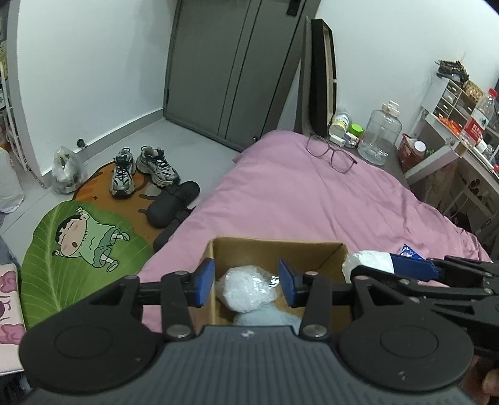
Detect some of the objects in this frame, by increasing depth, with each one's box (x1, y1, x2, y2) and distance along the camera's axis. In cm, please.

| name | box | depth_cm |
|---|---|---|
| white tissue | [342, 250, 394, 283] | 16.0 |
| white tissue | [233, 303, 301, 334] | 20.7 |
| clear plastic bag | [216, 265, 279, 313] | 22.6 |
| cardboard box | [190, 237, 351, 333] | 26.8 |
| blue snack packet | [398, 244, 424, 260] | 37.7 |
| eyeglasses | [306, 134, 357, 174] | 54.8 |
| clear plastic jug | [358, 101, 402, 166] | 63.7 |
| green leaf-shaped rug | [20, 201, 153, 328] | 68.4 |
| clear plastic bag | [52, 146, 87, 194] | 77.8 |
| plastic bottle | [329, 111, 351, 138] | 78.5 |
| black slipper | [153, 208, 194, 253] | 80.4 |
| gray sneaker | [109, 148, 136, 198] | 87.0 |
| brown rug | [73, 162, 162, 245] | 88.7 |
| black slipper | [146, 181, 200, 229] | 92.7 |
| gray sneaker | [137, 146, 179, 187] | 97.1 |
| gray wardrobe | [164, 0, 319, 150] | 106.5 |

